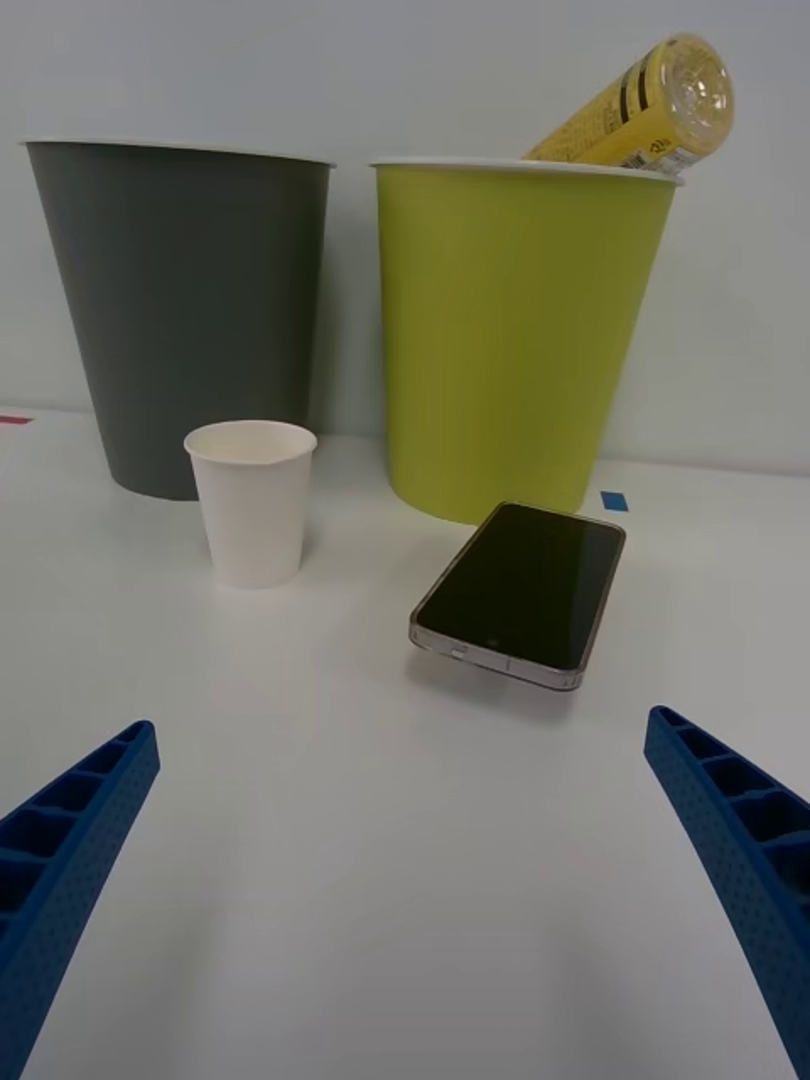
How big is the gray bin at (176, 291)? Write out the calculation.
Real size ≈ 23.3 cm
Edges: (152, 495), (178, 147)
Size in pixels = √((178 − 152)² + (495 − 147)²) = 349 px
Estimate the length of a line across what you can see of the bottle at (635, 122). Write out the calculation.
Real size ≈ 6.2 cm
Edges: (607, 88), (677, 173)
Size in pixels = √((677 − 607)² + (173 − 88)²) = 110 px
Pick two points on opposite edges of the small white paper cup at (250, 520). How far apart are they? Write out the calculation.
Real size ≈ 10.0 cm
Edges: (250, 421), (250, 588)
Size in pixels = 588 − 421 = 167 px
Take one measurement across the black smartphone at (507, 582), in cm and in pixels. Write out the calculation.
Real size ≈ 7.8 cm
Edges: (450, 565), (601, 612)
Size in pixels = √((601 − 450)² + (612 − 565)²) = 158 px
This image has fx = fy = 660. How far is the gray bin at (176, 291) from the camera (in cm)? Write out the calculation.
Depth = focal length × real size ÷ size in pixels = 660 × 23.3 ÷ 349 = 44.1 cm
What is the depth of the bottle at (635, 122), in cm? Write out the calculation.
Depth = focal length × real size ÷ size in pixels = 660 × 6.2 ÷ 110 = 37.2 cm
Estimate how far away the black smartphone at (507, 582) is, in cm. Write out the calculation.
Depth = focal length × real size ÷ size in pixels = 660 × 7.8 ÷ 158 = 32.6 cm
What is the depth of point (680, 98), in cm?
34.8
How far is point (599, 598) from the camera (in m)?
0.327
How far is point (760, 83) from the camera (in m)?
0.468
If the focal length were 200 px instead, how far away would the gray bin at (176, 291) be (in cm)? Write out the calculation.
Depth = focal length × real size ÷ size in pixels = 200 × 23.3 ÷ 349 = 13.4 cm
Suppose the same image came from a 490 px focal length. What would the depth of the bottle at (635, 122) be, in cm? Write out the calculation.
Depth = focal length × real size ÷ size in pixels = 490 × 6.2 ÷ 110 = 27.6 cm
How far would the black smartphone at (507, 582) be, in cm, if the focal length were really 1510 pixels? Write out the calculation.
Depth = focal length × real size ÷ size in pixels = 1510 × 7.8 ÷ 158 = 74.5 cm
